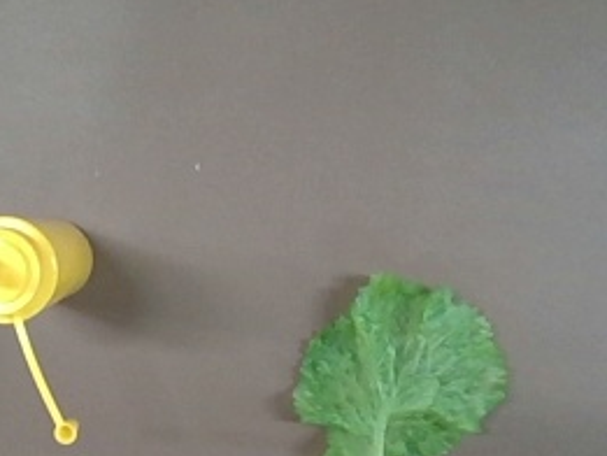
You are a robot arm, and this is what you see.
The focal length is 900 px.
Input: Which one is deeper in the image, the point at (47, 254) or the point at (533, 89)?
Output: The point at (533, 89)
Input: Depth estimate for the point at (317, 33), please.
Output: 0.541 meters
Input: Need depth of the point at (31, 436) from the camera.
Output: 0.526 meters
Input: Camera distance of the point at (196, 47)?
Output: 0.534 meters
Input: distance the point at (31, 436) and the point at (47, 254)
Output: 0.182 meters
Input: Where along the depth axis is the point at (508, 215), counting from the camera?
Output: 0.554 meters
